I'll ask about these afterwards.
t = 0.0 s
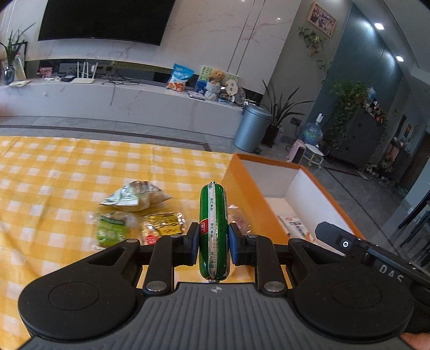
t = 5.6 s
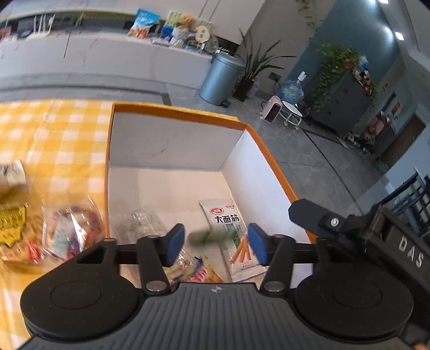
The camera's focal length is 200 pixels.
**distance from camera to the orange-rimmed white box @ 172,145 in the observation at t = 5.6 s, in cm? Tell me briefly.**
28 cm, roughly.

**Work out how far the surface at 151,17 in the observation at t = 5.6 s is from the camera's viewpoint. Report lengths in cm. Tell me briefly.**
Around 109 cm.

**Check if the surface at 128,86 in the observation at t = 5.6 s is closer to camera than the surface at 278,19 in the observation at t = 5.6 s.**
yes

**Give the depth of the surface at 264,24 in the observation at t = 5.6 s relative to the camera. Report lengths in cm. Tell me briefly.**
142 cm.

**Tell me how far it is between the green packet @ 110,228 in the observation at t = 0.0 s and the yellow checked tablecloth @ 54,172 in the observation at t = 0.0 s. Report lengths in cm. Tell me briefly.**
roughly 22 cm

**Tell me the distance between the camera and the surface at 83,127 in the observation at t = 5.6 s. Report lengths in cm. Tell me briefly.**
29 cm from the camera.

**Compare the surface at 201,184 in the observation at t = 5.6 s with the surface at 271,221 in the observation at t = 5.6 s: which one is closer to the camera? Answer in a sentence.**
Pretty sure it's the surface at 271,221 in the observation at t = 5.6 s.

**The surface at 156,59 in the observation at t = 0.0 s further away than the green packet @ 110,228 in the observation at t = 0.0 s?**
yes

